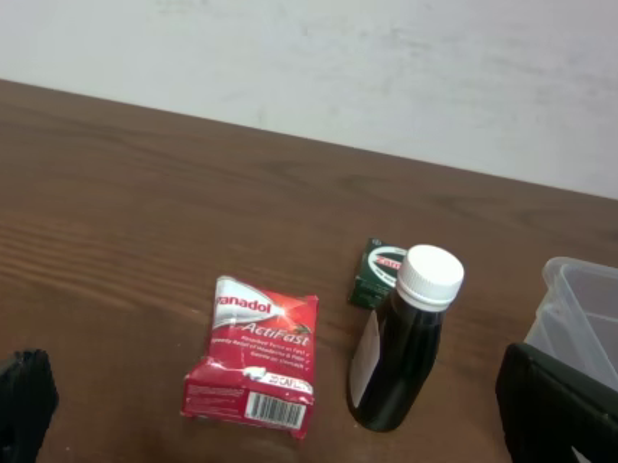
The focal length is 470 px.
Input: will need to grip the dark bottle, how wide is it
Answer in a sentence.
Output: The estimated width of the dark bottle is 40 millimeters.
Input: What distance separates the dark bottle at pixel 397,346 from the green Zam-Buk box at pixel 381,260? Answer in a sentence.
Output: The direct distance between the dark bottle at pixel 397,346 and the green Zam-Buk box at pixel 381,260 works out to 138 millimeters.
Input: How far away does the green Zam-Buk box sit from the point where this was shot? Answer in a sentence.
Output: Seen from the camera, the green Zam-Buk box lies at a depth of 373 millimeters.
